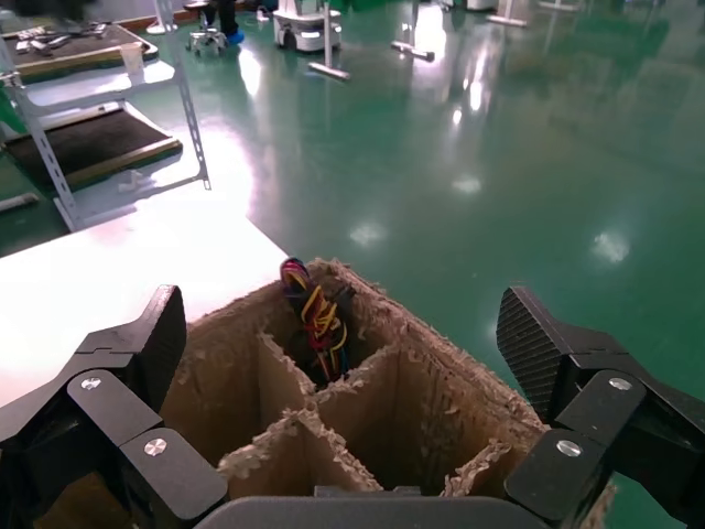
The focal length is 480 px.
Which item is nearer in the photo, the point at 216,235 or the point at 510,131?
the point at 216,235

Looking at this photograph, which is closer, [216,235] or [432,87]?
[216,235]

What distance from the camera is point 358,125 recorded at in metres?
3.185

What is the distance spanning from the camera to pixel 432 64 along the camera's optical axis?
4183 millimetres

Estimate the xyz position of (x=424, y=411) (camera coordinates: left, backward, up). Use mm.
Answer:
(-56, -386, -117)

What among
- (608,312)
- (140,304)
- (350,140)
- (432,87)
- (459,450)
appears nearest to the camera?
(459,450)

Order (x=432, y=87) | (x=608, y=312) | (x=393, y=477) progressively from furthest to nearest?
(x=432, y=87) > (x=608, y=312) > (x=393, y=477)

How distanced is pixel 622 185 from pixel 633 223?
36.6 cm

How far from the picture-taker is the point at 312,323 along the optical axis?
1.269 ft

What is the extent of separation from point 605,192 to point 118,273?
235.0cm

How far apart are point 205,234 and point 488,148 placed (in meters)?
2.282

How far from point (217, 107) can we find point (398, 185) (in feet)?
5.901

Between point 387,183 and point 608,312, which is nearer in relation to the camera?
point 608,312

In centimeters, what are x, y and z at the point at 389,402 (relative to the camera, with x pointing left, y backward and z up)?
(-3.0, -40.8, -11.7)

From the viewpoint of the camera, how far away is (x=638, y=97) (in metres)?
3.550

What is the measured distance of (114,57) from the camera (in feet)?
5.184

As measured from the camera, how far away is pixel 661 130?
3.071 metres

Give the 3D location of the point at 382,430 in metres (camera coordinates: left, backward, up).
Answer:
(-0.026, -0.423, -0.146)

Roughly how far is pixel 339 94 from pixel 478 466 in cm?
366.3

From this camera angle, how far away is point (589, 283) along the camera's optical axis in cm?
189.3

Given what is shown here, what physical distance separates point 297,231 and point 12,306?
4.900 feet

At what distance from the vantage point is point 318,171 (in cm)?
269.1

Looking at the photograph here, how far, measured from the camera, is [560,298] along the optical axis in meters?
1.826
